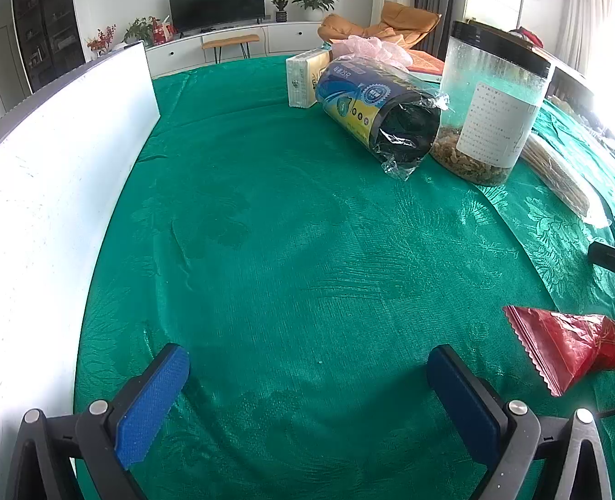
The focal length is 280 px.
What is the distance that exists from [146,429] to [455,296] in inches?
5.66

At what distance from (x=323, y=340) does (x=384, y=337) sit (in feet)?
0.09

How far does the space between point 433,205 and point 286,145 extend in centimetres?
11.7

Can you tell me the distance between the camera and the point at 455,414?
0.08 metres

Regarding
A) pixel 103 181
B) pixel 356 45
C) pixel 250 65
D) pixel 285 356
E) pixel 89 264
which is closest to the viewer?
pixel 285 356

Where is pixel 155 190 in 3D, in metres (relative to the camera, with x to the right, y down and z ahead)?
(-0.109, -0.044, 0.179)

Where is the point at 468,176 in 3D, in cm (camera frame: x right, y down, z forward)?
(12.3, -5.8, 18.6)

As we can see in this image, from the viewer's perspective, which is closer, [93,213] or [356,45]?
[93,213]

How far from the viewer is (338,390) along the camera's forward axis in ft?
0.33

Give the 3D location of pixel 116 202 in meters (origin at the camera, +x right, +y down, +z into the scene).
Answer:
(-0.142, -0.038, 0.174)

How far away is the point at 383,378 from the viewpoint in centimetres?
10.3

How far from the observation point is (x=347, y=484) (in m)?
0.08

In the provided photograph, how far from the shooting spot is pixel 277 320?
12.0 centimetres

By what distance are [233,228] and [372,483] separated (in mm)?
142

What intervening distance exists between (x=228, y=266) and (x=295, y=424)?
8.1cm

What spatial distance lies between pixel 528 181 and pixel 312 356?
249mm

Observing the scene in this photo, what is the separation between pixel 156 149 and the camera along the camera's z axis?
0.22m

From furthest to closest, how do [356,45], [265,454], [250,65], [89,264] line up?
1. [250,65]
2. [356,45]
3. [89,264]
4. [265,454]

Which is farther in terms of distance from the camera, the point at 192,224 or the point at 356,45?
the point at 356,45

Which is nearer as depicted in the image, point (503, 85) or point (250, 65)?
point (503, 85)

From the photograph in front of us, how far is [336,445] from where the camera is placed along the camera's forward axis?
0.09 meters

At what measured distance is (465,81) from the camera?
146 mm

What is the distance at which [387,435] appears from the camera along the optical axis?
0.09 meters
